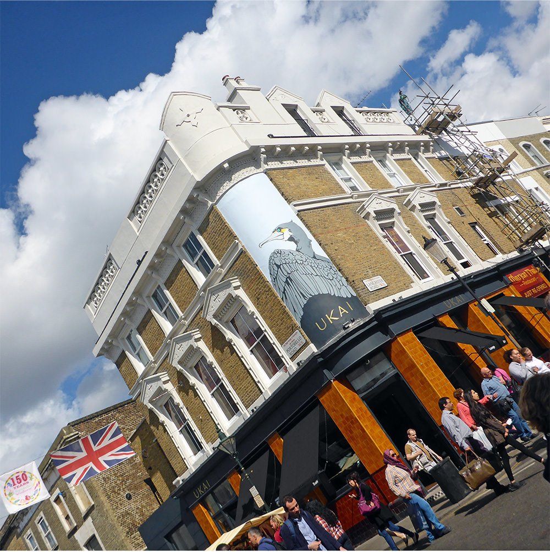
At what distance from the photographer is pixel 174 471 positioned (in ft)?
70.7

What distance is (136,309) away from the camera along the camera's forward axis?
856 inches

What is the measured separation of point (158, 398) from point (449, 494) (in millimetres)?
13237

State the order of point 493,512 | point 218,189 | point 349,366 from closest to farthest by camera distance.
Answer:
1. point 493,512
2. point 349,366
3. point 218,189

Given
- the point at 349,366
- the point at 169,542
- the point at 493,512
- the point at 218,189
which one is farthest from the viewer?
the point at 169,542

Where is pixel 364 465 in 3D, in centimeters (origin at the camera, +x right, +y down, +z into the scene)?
(265, 559, 1428)

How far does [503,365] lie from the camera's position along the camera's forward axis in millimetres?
18172

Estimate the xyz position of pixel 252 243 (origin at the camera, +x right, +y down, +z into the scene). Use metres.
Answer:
(-0.78, -1.13, 16.86)

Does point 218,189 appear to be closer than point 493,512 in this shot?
No

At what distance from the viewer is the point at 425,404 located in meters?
15.0

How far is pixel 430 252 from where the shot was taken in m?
19.5

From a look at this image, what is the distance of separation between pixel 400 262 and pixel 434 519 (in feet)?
34.3

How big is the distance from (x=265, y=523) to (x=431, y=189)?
1677cm

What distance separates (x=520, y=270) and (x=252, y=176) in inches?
544

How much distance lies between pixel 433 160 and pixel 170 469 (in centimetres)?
2019

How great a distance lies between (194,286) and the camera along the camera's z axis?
752 inches

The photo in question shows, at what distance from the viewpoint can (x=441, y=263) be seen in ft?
63.4

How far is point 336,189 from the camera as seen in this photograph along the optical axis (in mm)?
19125

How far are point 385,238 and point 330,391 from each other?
694 cm

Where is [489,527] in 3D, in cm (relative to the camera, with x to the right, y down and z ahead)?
(353, 413, 796)

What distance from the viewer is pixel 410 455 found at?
1051 centimetres

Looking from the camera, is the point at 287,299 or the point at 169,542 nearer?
the point at 287,299

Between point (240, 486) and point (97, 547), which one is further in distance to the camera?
point (97, 547)
